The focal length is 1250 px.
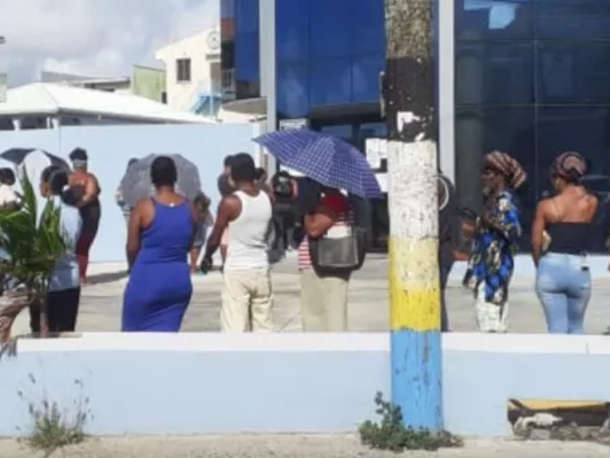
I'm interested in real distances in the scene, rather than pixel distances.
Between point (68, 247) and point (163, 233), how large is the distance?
0.64 metres

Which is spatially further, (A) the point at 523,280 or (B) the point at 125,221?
(B) the point at 125,221

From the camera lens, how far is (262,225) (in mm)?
8377

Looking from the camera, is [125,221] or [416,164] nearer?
[416,164]

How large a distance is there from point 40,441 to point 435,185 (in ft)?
8.63

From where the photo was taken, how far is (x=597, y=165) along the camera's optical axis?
62.9ft

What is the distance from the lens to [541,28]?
62.8ft

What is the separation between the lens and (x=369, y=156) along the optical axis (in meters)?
19.8

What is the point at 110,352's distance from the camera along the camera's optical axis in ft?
23.6

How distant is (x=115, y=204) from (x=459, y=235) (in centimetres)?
1169

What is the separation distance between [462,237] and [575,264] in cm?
99

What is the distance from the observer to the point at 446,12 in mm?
19448

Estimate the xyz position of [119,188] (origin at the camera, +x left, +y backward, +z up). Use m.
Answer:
(2.81, -19.01, 0.62)

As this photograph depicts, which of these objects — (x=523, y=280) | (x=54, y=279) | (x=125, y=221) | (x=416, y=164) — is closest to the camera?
(x=416, y=164)

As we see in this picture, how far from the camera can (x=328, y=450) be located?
22.3ft

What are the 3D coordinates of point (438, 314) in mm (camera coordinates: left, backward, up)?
(-740, -6957, -472)

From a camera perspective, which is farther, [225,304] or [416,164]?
[225,304]

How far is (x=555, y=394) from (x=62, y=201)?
20.9 feet

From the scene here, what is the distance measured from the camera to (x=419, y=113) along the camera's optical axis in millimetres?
6821

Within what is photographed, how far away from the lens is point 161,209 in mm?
7850

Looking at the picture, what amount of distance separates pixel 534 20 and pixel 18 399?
13.7 m

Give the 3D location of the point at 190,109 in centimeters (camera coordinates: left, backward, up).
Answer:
(569, -6244, 596)

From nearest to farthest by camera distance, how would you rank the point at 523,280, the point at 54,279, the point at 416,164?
the point at 416,164 < the point at 54,279 < the point at 523,280
